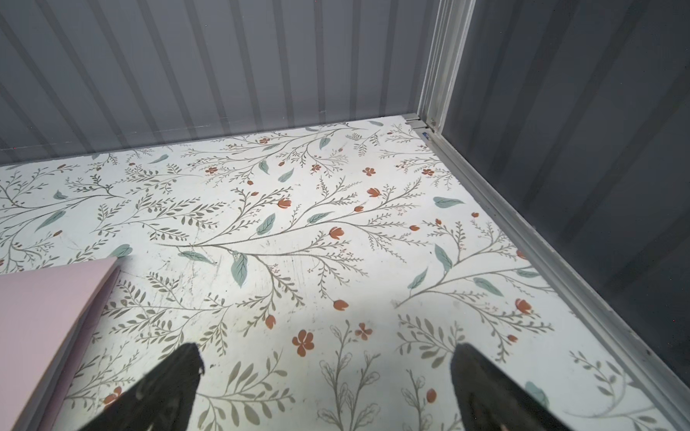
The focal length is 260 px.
Which one is closer to the lens, pixel <77, 143> or pixel <148, 401>, in this image? Reply in plain English. -> Should be pixel <148, 401>.
is pixel <477, 219> more distant from the lens than pixel <364, 354>
Yes or no? -> Yes
Camera-to-pixel <422, 262> range? Reply in plain English. -> About 24.5 centimeters from the camera.
Please report the distance between the lens and pixel <496, 424>. Reply in plain English. -> The depth is 8.2 centimeters.
Quick one: depth of pixel <94, 278>? Reply in plain English. -> Pixel <94, 278> sits about 22.0 centimeters away.
